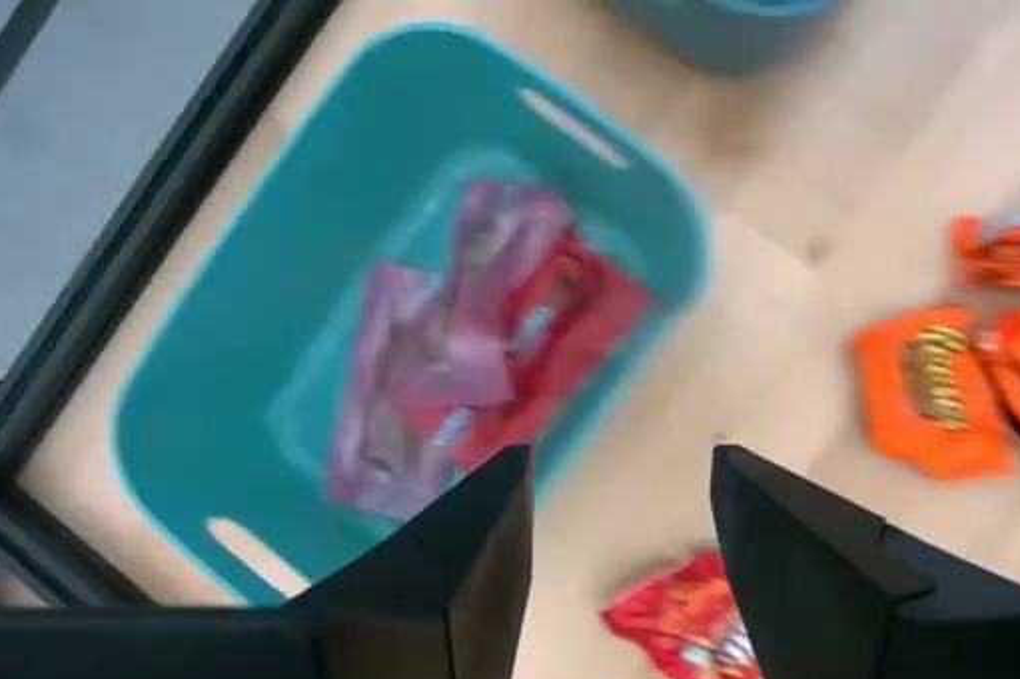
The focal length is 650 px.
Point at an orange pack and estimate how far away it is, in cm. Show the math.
Location: (937, 426)
Endpoints: (908, 315), (949, 477)
Size in the image = √((949 - 908)² + (477 - 315)²) = 167 px
True size ≈ 6.9 cm
Distance = focal length · true size / size in the image = 650 · 6.9 / 167 = 26.9 cm
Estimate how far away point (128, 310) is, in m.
0.314
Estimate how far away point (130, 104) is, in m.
1.199
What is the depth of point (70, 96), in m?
1.208
